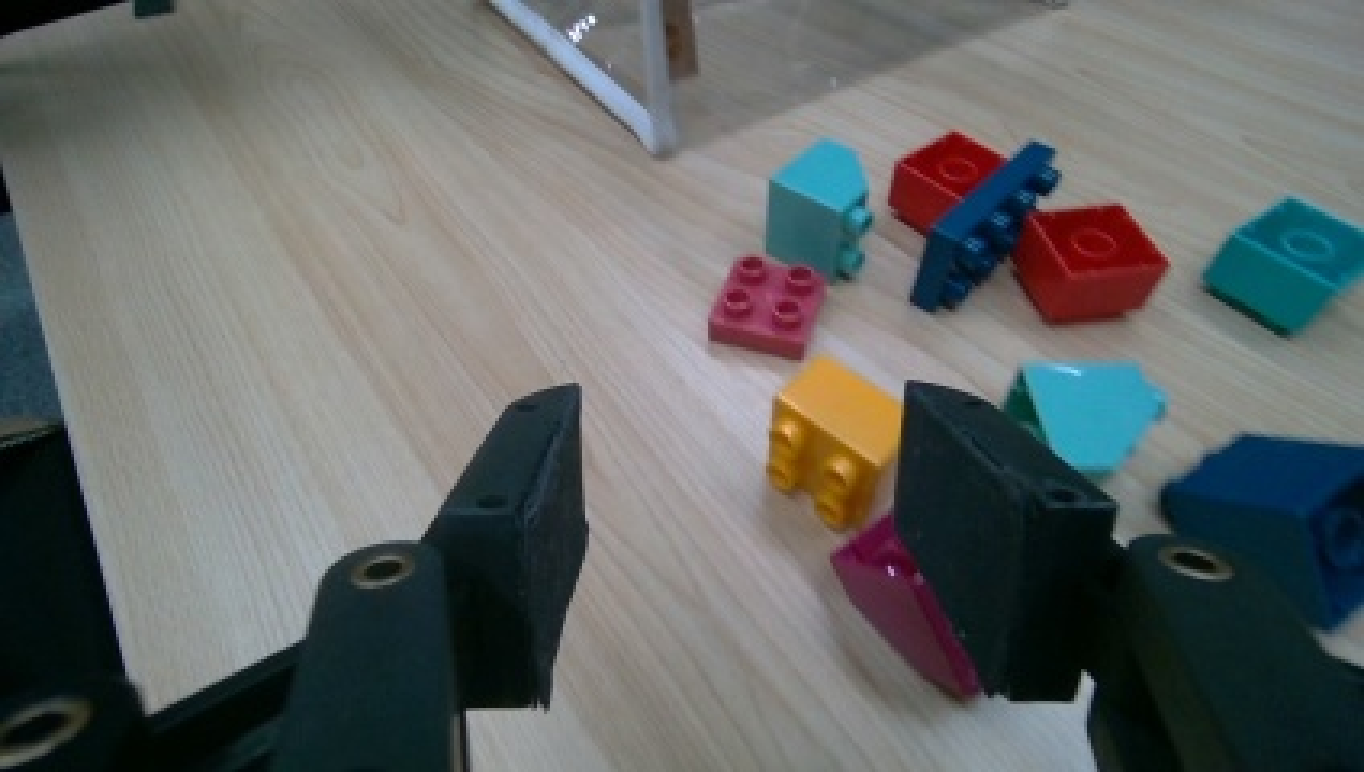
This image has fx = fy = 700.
Trimming one side off the image so that the dark pink block at <899, 606> is cut out, which side goes, the left or right?
right
Once the picture is rotated 180 degrees, which would have the larger top-origin y pixel value, the yellow block at <834, 439> or the blue block at <982, 226>?
the blue block
Were the two exactly the same model, which would appear bigger in this gripper's view, the small pink block at <770, 303> or the dark pink block at <899, 606>?
the dark pink block
Which side of centre, right or left, is the only one the dark pink block at <899, 606> is present in?
right
If pixel rows were numbered from the bottom of the photo upward, which of the dark pink block at <899, 606> or the yellow block at <834, 439> would sit on a higher-numbered row?
the yellow block
Would tapping the blue block at <982, 226> from the left move it closer to the middle of the image?
no
